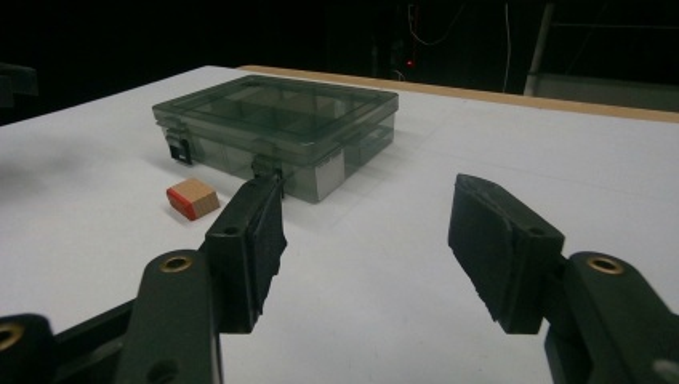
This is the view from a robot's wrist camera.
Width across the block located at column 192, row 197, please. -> Something like 0.028m.
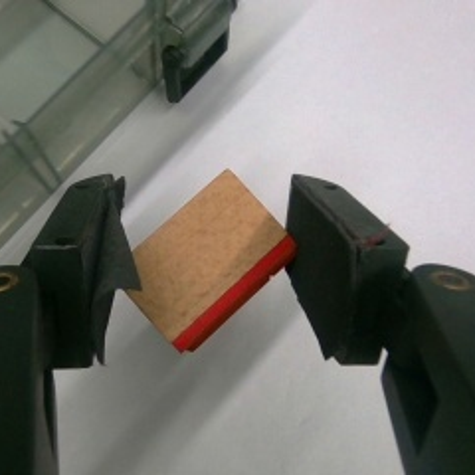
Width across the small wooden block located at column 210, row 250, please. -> Something like 0.022m.
